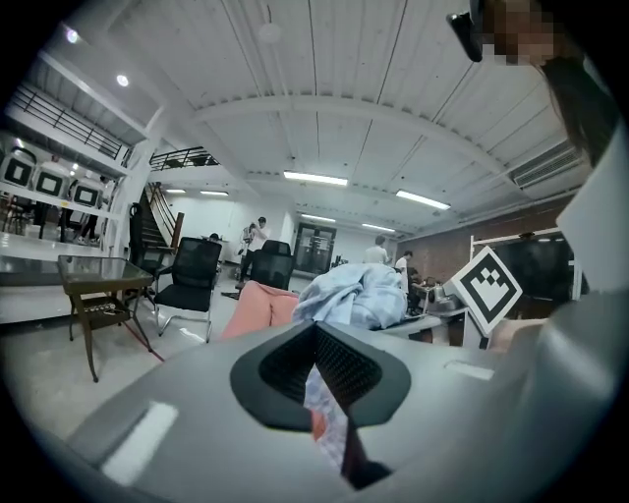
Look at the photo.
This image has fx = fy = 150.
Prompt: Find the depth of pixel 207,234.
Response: 14.1 ft

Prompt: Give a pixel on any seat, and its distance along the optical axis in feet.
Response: 257,305, 1.7 ft

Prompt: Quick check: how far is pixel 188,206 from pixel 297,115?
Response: 16.6 ft

